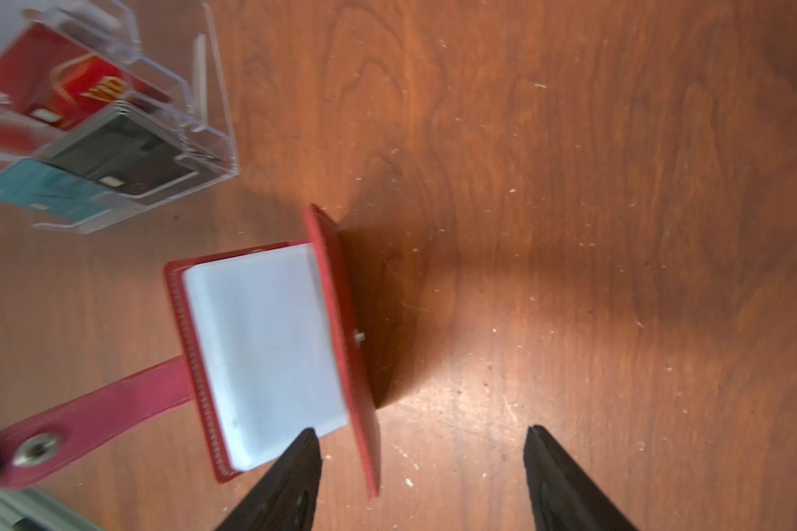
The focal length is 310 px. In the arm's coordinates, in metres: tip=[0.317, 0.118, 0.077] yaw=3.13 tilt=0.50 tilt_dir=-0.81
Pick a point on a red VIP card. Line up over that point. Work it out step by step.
Red VIP card: pixel (59, 83)
Spot straight below the gripper: (467, 356)
Error right in the image ~ -0.211 m
Error up in the image ~ 0.136 m
Image right, in the arm's axes = (cos(yaw), sin(yaw)) = (cos(3.13), sin(3.13)) = (-1.000, 0.012)
Image up, in the arm's axes = (-sin(yaw), cos(yaw)) = (-0.012, -1.000)
Move = error right * image right + error up * image up = -0.211 * (-1.000, 0.012) + 0.136 * (-0.012, -1.000) = (0.209, -0.139) m
New position = tip + move = (0.317, 0.118) + (0.209, -0.139) = (0.526, -0.021) m
Length of the move = sqrt(0.209**2 + (-0.139)**2) = 0.251 m
Lined up already (within 0.02 m)? 0.251 >= 0.02, so no
